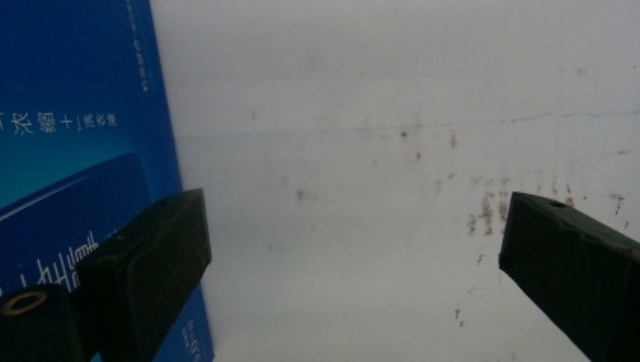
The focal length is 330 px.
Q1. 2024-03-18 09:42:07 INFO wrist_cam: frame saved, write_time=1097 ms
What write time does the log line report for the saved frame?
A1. The log line reports a write time of 1097 ms.

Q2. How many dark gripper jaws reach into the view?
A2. Two jaws

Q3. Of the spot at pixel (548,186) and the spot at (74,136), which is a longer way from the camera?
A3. spot at pixel (548,186)

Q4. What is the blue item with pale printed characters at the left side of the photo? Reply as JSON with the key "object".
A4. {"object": "printed package"}

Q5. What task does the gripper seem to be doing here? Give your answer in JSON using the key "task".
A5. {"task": "moving near a printed package, possibly to pick it up"}

